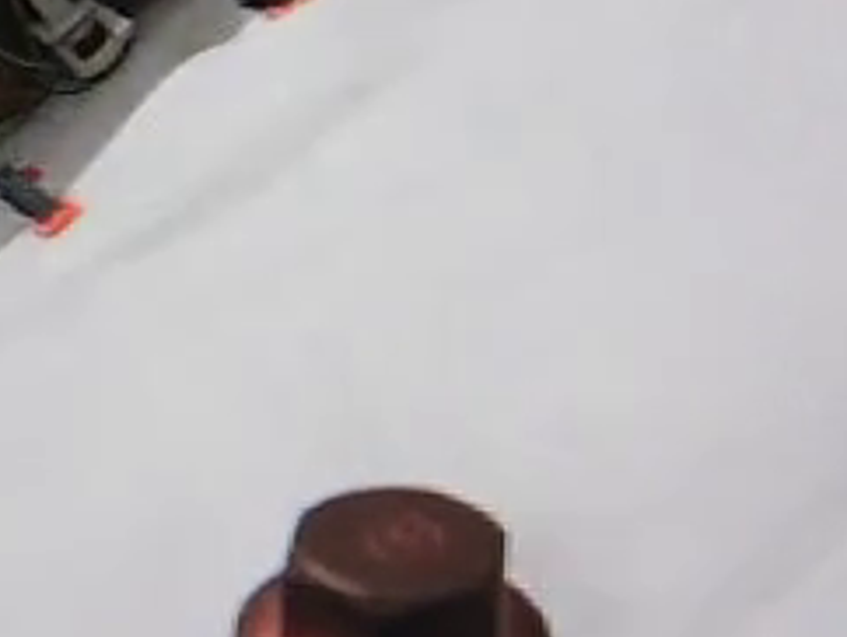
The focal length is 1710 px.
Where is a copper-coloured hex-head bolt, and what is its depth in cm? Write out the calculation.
Location: (397, 621)
Endpoints: (246, 610), (533, 610)
Apparent size = 533 - 246 = 287 px
Actual size ≈ 1.8 cm
Depth = focal length * actual size / apparent size = 1710 * 1.8 / 287 = 10.7 cm
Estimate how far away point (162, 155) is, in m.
0.67
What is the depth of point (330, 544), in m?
0.11
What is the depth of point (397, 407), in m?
0.50
